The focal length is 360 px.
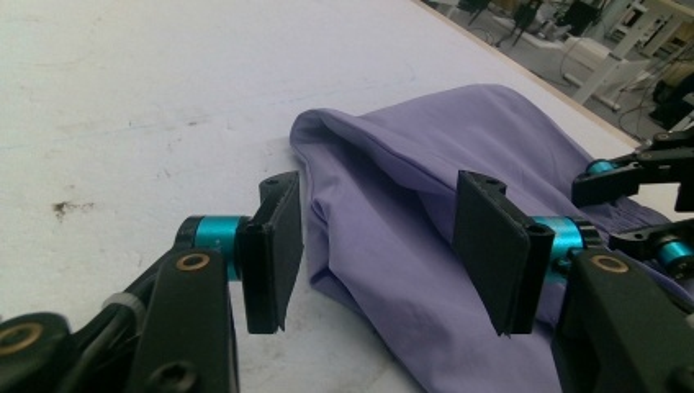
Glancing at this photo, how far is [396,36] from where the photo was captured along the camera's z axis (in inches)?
15.66

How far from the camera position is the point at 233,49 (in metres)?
0.262

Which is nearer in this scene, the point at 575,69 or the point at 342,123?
the point at 342,123

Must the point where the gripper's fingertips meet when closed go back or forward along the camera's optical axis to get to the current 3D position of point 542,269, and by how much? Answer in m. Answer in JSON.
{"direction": "back", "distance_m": 0.041}

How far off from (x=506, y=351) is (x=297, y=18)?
0.328 m

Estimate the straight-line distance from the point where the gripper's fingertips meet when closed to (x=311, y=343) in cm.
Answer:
5.5

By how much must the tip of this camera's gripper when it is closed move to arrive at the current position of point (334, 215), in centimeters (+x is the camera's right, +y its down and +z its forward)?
(-1.5, 0.1, 4.3)

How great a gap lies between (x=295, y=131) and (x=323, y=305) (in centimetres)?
9.9

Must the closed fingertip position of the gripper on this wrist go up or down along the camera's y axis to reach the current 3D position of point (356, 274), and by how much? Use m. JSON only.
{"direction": "down", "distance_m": 0.023}

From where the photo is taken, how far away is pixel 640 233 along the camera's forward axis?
19.0cm

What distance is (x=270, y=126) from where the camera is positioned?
0.695 ft

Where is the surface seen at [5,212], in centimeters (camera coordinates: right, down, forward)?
(-12.4, 0.6, 12.8)

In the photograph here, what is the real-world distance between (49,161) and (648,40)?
3.547 metres

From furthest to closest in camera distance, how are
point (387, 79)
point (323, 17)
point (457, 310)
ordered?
point (323, 17) → point (387, 79) → point (457, 310)

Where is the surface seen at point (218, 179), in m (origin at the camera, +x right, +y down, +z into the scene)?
(-0.062, -0.008, 0.171)

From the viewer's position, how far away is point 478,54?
1.483 ft

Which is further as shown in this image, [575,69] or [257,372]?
[575,69]

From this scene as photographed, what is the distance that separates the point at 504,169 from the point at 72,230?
0.235 meters

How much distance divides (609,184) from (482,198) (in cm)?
19.2

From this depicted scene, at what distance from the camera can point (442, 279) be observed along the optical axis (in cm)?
16.3

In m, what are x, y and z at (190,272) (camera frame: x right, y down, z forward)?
(-0.029, 0.014, 0.066)

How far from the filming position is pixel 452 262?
173 mm

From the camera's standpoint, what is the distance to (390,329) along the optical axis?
0.447 feet

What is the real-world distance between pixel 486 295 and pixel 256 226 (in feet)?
0.185

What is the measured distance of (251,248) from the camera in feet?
0.245

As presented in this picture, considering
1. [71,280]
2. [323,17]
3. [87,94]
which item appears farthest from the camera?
[323,17]

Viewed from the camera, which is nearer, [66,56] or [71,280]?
[71,280]
